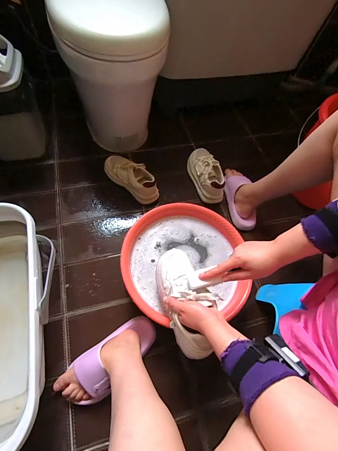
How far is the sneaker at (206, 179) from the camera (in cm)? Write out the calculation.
Edge pixels: (194, 150), (220, 202)
Actual size across the line of sight ~ 22.4 cm
Size in the image = sqrt((220 - 194)**2 + (202 - 150)**2) = 58 px
Focal length ~ 210 px
Depth = focal length * actual size / size in the image = 210 * 22.4 / 58 = 81.1 cm
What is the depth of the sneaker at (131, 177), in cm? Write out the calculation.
Edge pixels: (108, 157), (158, 197)
Actual size across the line of sight ~ 23.8 cm
Size in the image = sqrt((158 - 108)**2 + (197 - 157)**2) = 64 px
Depth = focal length * actual size / size in the image = 210 * 23.8 / 64 = 78.1 cm
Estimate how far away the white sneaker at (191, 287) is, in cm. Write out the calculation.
Edge pixels: (170, 249), (211, 354)
Actual size across the line of sight ~ 25.5 cm
Size in the image = sqrt((211 - 170)**2 + (354 - 249)**2) = 113 px
Depth = focal length * actual size / size in the image = 210 * 25.5 / 113 = 47.4 cm
